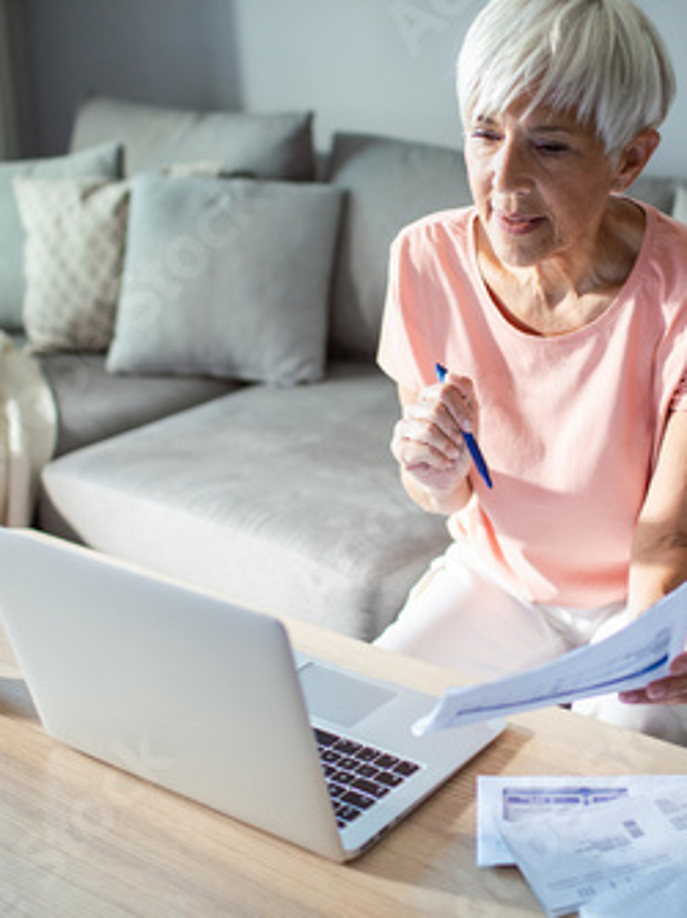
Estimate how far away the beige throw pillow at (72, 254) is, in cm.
260.5
